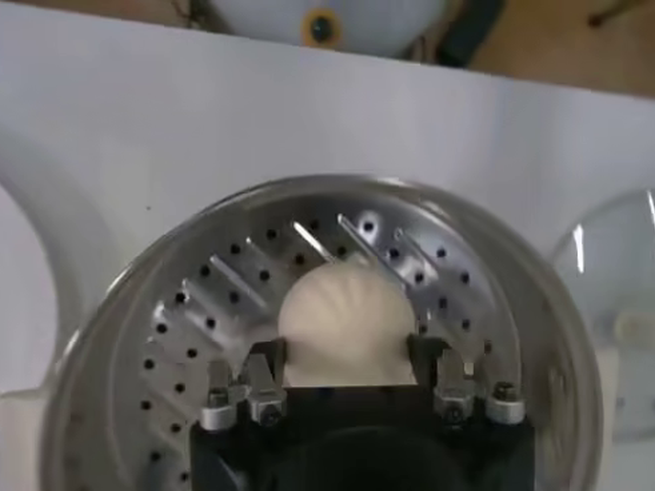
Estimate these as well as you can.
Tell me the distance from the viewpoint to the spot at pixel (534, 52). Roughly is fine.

About 120 cm.

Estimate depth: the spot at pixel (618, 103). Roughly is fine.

About 46 cm.

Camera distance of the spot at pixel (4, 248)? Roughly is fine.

About 38 cm.

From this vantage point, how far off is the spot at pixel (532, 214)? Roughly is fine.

About 46 cm.

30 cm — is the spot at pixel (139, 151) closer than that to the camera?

No.

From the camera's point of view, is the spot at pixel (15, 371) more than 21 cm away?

Yes.

